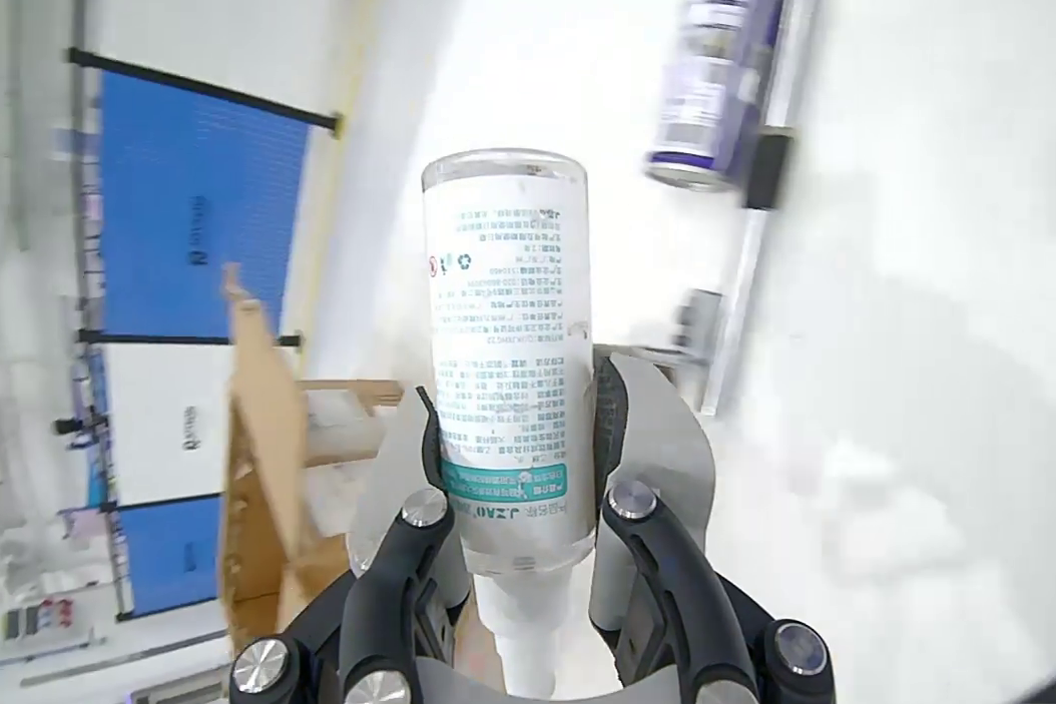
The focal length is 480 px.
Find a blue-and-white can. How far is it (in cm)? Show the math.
Location: (714, 82)
Edge pixels: (672, 57), (765, 77)
Apparent size = sqrt((765 - 672)^2 + (77 - 57)^2) = 95 px
Physical size: about 4.3 cm
Depth = focal length * physical size / apparent size = 480 * 4.3 / 95 = 21.7 cm
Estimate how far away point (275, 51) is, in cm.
227.7
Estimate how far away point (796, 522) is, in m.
0.219
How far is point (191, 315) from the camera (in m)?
2.788
